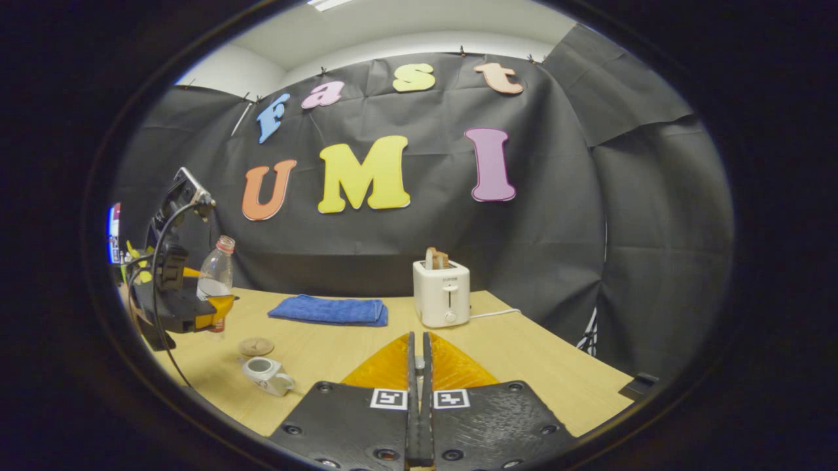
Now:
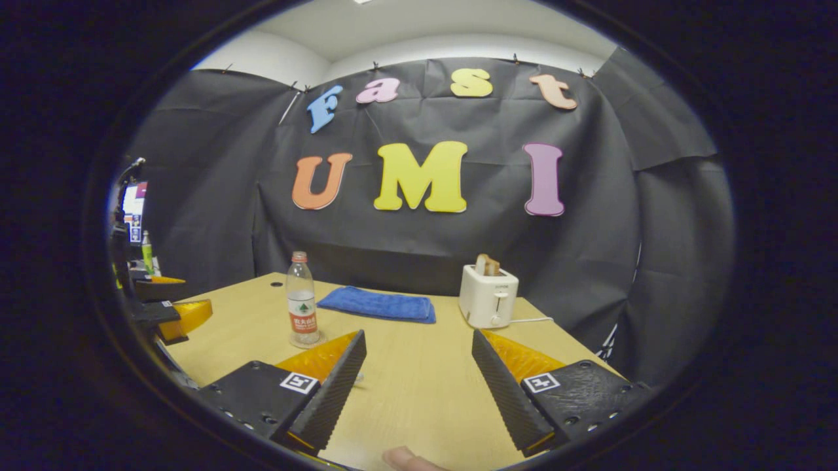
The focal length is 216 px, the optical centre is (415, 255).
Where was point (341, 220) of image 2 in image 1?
[288, 227]
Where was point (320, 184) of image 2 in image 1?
[267, 193]
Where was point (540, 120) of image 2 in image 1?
[484, 106]
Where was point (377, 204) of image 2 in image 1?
[321, 207]
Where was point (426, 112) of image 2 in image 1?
[368, 111]
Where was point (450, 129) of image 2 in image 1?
[392, 124]
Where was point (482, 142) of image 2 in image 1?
[424, 134]
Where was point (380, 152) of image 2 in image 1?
[321, 154]
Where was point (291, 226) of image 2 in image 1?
[242, 238]
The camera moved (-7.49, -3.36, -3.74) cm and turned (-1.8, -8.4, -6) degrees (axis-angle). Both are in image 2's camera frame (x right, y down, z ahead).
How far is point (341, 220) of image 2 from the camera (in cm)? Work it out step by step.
In image 1: (288, 227)
Lens distortion: too large to triangulate
Depth ≈ 89.9 cm
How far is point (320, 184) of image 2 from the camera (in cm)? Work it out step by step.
In image 1: (267, 193)
Lens distortion: too large to triangulate
Depth ≈ 91.6 cm
